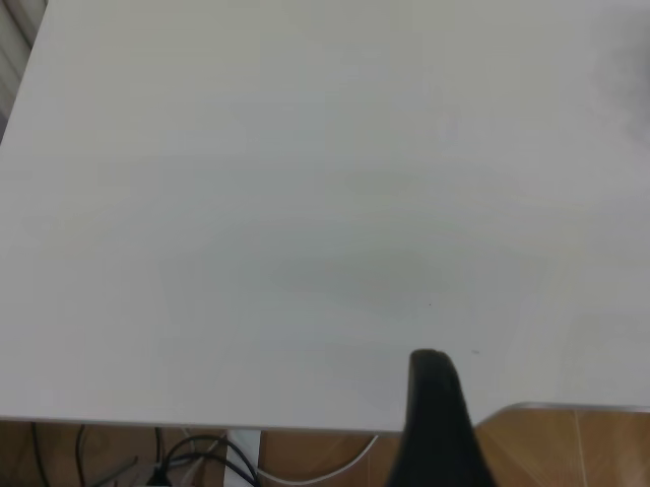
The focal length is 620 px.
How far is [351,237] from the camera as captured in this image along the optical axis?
1.741 ft

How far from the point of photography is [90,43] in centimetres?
63.6

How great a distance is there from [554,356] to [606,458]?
91.5 cm

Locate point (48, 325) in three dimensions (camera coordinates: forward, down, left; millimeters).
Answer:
(506, 60, 228)

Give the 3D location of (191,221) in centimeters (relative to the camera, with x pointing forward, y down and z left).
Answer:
(54.3, -2.6, 12.2)

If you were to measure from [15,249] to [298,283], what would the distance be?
245 mm

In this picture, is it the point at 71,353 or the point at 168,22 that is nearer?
the point at 71,353

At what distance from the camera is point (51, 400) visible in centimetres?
48.0

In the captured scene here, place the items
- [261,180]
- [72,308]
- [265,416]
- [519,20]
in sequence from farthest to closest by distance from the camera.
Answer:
[519,20] → [261,180] → [72,308] → [265,416]

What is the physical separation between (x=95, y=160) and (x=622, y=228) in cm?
46.5

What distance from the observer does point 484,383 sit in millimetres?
474

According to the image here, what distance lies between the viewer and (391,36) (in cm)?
62.6

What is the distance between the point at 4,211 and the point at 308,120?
0.925ft

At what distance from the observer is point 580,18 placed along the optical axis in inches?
24.65

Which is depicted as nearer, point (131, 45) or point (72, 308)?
point (72, 308)

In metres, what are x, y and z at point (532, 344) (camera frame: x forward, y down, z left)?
(0.485, 0.073, -0.156)

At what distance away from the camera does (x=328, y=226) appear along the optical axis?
1.758 ft

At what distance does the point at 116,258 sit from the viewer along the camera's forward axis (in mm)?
530

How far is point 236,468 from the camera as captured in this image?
1.261m

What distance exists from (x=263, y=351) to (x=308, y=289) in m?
0.062

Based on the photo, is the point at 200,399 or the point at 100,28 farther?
the point at 100,28

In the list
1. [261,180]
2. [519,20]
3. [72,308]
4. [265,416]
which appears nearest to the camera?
[265,416]

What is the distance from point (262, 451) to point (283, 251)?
867mm
